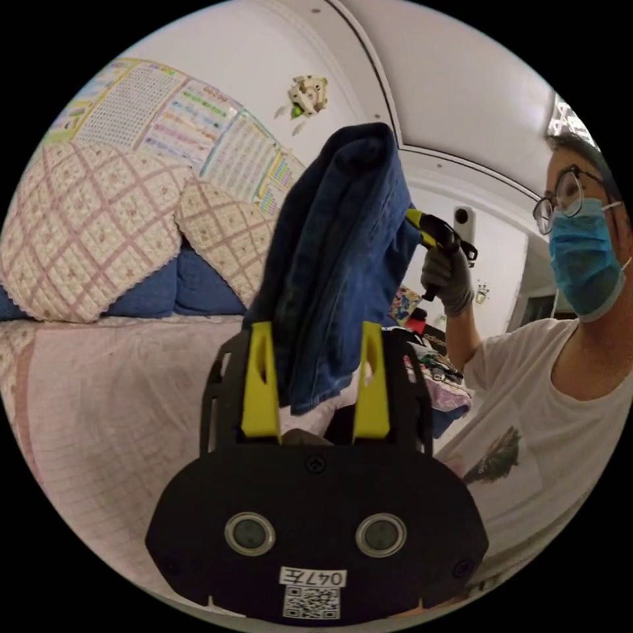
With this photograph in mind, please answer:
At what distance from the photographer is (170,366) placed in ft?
1.416

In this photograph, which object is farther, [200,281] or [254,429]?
[200,281]

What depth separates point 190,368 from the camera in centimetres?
47.5

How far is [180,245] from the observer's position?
679 millimetres

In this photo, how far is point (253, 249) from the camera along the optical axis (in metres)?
1.008

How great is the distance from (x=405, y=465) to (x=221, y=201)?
3.741ft

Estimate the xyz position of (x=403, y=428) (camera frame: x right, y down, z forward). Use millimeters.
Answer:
(33, 42, 61)

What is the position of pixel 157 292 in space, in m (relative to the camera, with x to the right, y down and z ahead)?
(-0.674, -0.121, 0.586)

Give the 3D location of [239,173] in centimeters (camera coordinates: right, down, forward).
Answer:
(-60.5, -112.2, 106.0)

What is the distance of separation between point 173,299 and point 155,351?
353mm

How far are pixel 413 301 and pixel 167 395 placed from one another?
9.138ft

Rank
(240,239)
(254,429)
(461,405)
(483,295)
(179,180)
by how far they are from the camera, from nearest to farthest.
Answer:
(254,429)
(179,180)
(240,239)
(461,405)
(483,295)

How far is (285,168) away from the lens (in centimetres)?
132.0

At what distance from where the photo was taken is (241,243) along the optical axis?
3.039ft

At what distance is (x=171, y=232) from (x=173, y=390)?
675mm

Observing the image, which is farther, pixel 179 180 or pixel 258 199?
pixel 258 199

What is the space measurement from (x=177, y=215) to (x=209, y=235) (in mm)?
194

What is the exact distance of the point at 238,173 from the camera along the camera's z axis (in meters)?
1.047

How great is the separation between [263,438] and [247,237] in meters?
1.112

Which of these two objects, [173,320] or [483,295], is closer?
[173,320]

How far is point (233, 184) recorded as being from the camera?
3.552 ft

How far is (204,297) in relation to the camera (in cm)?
81.1

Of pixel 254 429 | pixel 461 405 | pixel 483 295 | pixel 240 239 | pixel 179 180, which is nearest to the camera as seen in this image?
pixel 254 429
